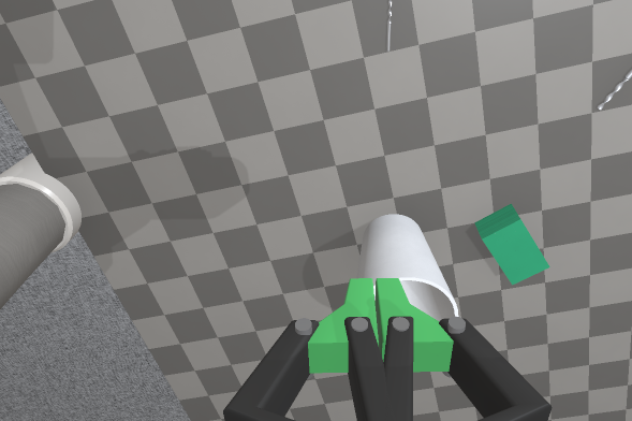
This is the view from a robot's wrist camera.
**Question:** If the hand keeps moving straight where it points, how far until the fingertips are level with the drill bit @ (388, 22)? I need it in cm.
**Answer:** 27.9cm

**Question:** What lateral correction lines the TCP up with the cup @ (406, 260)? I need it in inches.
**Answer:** right 1.7in

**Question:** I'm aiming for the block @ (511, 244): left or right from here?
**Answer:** right

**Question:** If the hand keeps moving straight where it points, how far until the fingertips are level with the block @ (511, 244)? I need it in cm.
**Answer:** 24.7cm

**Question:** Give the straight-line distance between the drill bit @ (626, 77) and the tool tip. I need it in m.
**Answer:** 0.361m

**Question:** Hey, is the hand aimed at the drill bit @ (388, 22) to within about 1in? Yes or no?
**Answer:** no

